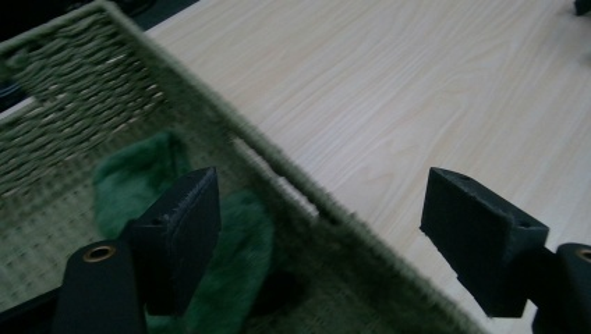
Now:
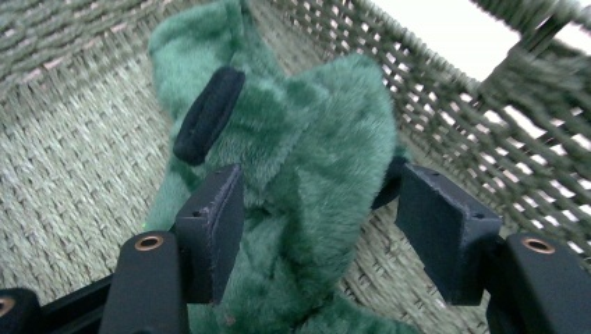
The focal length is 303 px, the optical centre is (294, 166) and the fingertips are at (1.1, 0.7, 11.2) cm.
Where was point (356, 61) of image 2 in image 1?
[241, 200]
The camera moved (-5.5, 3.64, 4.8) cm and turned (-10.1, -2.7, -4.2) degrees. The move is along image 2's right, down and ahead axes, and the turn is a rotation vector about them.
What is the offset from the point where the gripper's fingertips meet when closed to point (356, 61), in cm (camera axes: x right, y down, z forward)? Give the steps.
In image 1: (241, 200)
Lens distortion: small
Corrected for the turn = (241, 200) rotated by (10.1, 2.7, 4.2) degrees = (255, 143)
Parallax in x = 255 - 356 = -101 px
Pixels from centre = 255 - 294 = -39 px
Depth = (focal length * move right - pixels from centre * move ahead) / parallax = (303 * (-5.5) - (-39) * 4.8) / (-101) = (-1666.5 - (-187.2)) / (-101) = -1479.3 / (-101) = 14.6 cm
Right of the camera = (x - centre x) * depth / focal length = (356 - 294) * 14.6 / 303 = 3.0 cm
Down from the camera = (y - centre y) * depth / focal length = (61 - 166) * 14.6 / 303 = -5.1 cm
Offset = (right, down, depth) - fingertips = (3.0, -5.1, 14.6) - (1.1, 0.7, 11.2) = (1.9, -5.8, 3.4) cm
Would closing now pinch that exact spot? no
